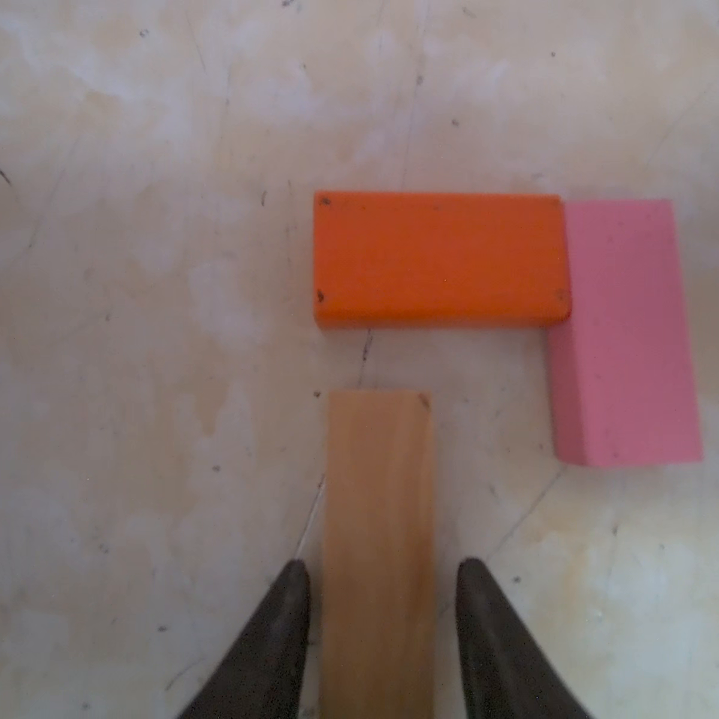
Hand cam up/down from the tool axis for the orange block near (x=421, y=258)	up
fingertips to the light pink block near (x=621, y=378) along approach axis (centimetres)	1.9
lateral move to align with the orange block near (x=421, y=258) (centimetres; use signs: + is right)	0.9
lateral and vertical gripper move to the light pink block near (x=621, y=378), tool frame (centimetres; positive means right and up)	(5.6, 4.1)
